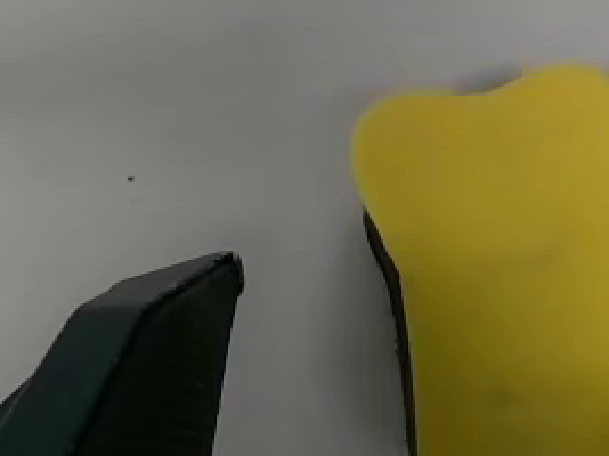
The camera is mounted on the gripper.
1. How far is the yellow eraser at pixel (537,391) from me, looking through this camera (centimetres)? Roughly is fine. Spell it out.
Nine centimetres.
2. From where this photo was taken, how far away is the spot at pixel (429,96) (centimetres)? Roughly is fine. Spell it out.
Eleven centimetres.
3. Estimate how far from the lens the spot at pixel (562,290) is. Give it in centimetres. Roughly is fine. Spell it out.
Ten centimetres.
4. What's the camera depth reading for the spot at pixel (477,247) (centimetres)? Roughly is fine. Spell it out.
Ten centimetres.
